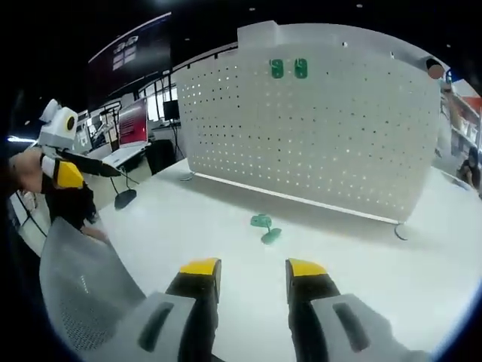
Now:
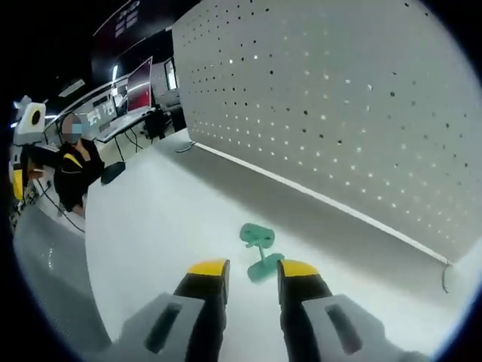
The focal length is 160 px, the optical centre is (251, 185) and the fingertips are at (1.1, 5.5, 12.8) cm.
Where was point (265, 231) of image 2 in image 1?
[267, 218]
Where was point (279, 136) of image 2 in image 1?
[267, 165]
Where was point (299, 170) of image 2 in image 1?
[284, 185]
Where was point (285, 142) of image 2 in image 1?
[272, 167]
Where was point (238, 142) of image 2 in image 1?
[235, 171]
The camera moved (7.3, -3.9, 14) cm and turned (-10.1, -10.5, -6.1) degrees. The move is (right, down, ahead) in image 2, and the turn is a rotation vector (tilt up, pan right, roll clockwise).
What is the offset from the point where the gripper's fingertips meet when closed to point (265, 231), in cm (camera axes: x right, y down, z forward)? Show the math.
Same point in image 1: (267, 218)
Lens distortion: small
Corrected for the turn = (267, 218) rotated by (10.1, 10.5, 6.1) degrees = (295, 193)
Shift in y = 193 - 231 = -38 px
Pixels from centre = 193 - 185 = 8 px
Depth = (focal length · move down - pixels from centre · move ahead) / shift = (160 · (-3.9) - 8 · 14) / (-38) = (-624 - 112) / (-38) = -736 / (-38) = 19.4 cm
Right of the camera ≈ 1.8 cm
Down from the camera ≈ 5.8 cm
Offset = (right, down, depth) - fingertips = (1.8, 5.8, 19.4) - (1.1, 5.5, 12.8) = (0.7, 0.3, 6.6) cm
Between the fingers? no
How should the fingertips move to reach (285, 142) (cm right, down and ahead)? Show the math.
Same point in image 1: (272, 167)
Lens distortion: too large to triangulate
Depth by eye ≈ 22.7 cm
Right of the camera ≈ 5.2 cm
Down from the camera ≈ -6.4 cm
Offset = (right, down, depth) - fingertips = (5.2, -6.4, 22.7) - (1.1, 5.5, 12.8) = (4.1, -11.9, 9.9) cm
Between the fingers? no
